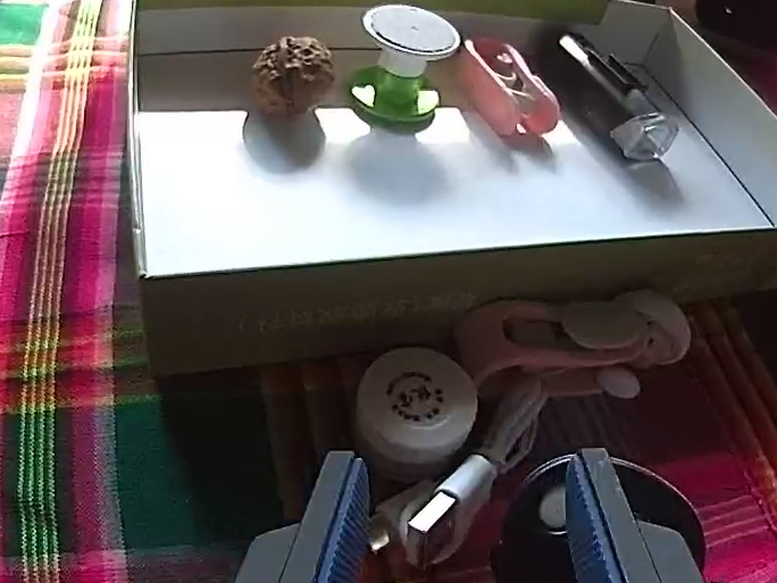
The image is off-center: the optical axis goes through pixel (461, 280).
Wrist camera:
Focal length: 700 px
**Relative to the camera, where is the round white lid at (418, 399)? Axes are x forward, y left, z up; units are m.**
(0.153, 0.010, -0.024)

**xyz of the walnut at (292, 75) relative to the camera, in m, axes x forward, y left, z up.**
(0.214, 0.056, 0.070)

